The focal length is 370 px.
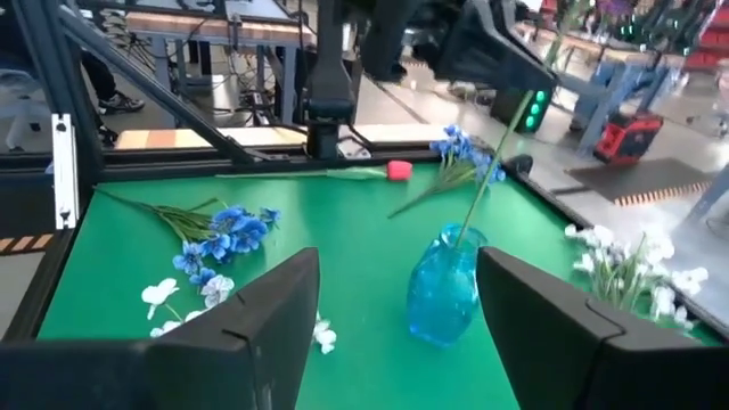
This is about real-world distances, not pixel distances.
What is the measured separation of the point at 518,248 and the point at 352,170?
0.318 metres

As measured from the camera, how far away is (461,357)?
386 millimetres

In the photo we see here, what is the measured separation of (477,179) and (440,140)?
125 millimetres

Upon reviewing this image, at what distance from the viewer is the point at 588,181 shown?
300.1cm

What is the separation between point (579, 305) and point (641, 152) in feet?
14.159

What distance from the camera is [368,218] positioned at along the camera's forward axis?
57.6cm

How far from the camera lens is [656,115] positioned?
3.348 metres

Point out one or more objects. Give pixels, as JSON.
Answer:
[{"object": "blue glass vase", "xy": [444, 290]}]

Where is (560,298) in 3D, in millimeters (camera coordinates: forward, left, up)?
(72, -39, -19)

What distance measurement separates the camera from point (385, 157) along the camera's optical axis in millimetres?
737

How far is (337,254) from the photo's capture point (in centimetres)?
49.8

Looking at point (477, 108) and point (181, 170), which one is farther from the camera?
point (477, 108)

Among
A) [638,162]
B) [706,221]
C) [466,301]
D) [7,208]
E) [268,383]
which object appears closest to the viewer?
[268,383]

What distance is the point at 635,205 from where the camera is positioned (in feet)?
9.049

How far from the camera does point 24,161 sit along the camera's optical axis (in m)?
0.554

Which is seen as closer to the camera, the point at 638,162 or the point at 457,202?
the point at 457,202

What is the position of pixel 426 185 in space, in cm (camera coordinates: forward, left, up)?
(69.4, -11.7, 3.7)

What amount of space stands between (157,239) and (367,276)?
0.914 feet
